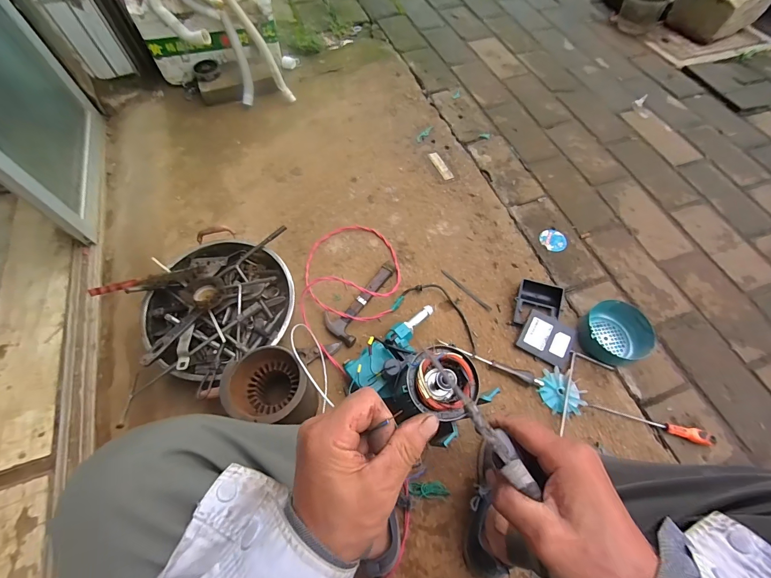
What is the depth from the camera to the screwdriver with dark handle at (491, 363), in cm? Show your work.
Opposite edges: (437, 339), (540, 386)
Physical size parallel to the image plane ≈ 25.8 cm
Size in pixels = √((540 - 437)² + (386 - 339)²) = 113 px
Focal length ≈ 350 px
Depth = focal length × physical size / size in pixels = 350 × 25.8 / 113 = 79.9 cm
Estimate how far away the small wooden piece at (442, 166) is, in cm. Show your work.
Opposite edges: (431, 152), (450, 180)
Physical size parallel to the image plane ≈ 10.8 cm
Size in pixels = √((450 - 431)² + (180 - 152)²) = 34 px
Depth = focal length × physical size / size in pixels = 350 × 10.8 / 34 = 111.2 cm
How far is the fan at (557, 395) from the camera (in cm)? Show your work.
Opposite edges: (539, 379), (580, 414)
Physical size parallel to the image plane ≈ 12.0 cm
Size in pixels = √((580 - 539)² + (414 - 379)²) = 54 px
Depth = focal length × physical size / size in pixels = 350 × 12.0 / 54 = 77.8 cm
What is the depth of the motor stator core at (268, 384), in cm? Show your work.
Opposite edges: (219, 395), (318, 395)
Physical size parallel to the image plane ≈ 19.3 cm
Size in pixels = 318 - 219 = 99 px
Depth = focal length × physical size / size in pixels = 350 × 19.3 / 99 = 68.2 cm
